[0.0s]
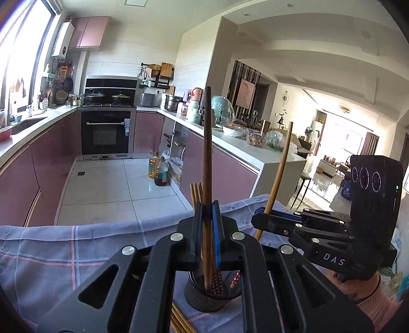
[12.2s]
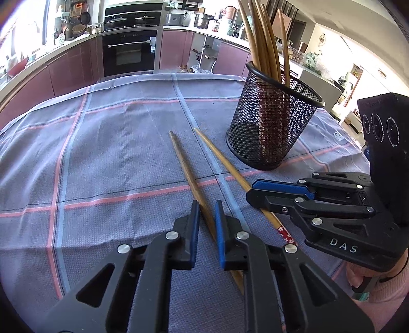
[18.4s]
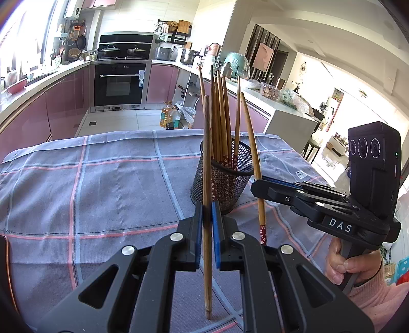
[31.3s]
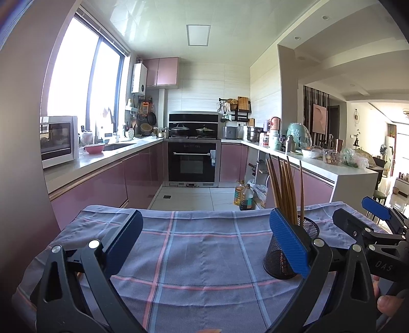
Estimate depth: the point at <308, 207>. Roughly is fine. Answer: Approx. 0.5 m
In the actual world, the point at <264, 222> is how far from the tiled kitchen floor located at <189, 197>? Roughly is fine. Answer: Approx. 1.9 m
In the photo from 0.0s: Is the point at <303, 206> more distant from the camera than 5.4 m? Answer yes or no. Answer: No
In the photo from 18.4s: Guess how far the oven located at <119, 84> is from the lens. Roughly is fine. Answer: Approx. 1.8 m
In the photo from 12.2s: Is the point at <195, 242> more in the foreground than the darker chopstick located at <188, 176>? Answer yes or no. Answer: Yes
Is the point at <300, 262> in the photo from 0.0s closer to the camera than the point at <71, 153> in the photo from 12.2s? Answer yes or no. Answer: Yes
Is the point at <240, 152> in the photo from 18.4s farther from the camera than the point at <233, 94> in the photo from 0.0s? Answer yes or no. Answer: No
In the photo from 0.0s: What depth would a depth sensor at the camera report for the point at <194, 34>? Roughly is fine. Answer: Approx. 1.8 m
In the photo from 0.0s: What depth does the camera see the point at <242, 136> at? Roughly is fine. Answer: Approx. 1.1 m
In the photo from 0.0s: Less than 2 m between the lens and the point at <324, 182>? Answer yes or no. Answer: No
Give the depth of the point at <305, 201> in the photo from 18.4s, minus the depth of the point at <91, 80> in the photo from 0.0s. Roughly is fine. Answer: -1.6 m
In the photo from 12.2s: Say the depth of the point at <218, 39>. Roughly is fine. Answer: Approx. 1.1 m
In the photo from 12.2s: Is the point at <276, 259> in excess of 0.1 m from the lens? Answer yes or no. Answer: No
